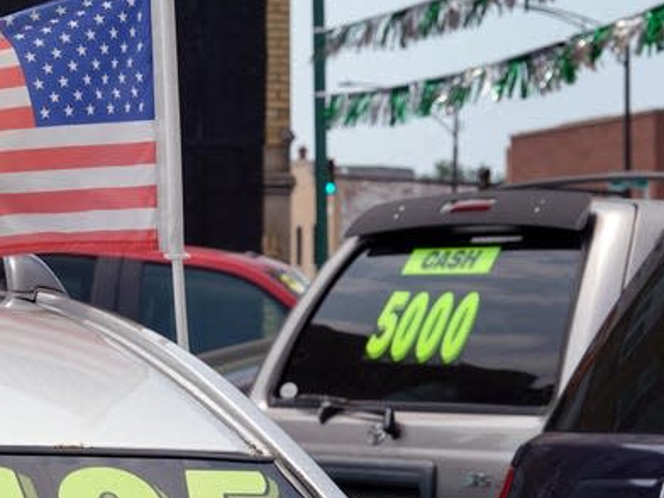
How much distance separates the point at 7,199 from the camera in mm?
5932

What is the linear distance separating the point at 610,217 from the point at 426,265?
61cm

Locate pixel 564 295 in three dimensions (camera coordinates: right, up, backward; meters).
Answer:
(0.69, -0.14, -6.64)

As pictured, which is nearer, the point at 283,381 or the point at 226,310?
the point at 283,381

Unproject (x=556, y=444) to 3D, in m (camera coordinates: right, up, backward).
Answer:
(0.45, -0.39, -4.43)

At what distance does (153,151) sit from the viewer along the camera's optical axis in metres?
6.21

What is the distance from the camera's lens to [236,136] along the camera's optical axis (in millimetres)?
25083

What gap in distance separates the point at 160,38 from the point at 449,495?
154cm

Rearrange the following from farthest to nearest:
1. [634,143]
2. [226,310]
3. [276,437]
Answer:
[634,143] > [226,310] > [276,437]

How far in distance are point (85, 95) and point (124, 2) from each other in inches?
11.9

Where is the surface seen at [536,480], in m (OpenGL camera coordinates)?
(0.41, -0.46, -4.44)

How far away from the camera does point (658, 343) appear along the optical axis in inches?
171

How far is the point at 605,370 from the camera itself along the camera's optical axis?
4476mm

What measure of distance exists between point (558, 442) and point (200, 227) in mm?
20683

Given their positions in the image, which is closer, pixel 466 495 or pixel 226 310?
pixel 466 495

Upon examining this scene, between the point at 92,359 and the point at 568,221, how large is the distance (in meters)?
3.95

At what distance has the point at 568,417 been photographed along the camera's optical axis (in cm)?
451

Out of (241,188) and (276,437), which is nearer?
(276,437)

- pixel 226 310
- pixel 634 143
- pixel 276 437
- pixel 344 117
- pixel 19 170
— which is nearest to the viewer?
pixel 276 437

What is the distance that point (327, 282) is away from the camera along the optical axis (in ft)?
23.5

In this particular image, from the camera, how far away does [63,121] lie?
617 cm

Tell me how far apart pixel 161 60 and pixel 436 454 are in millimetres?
1374

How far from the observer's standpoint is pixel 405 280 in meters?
7.02
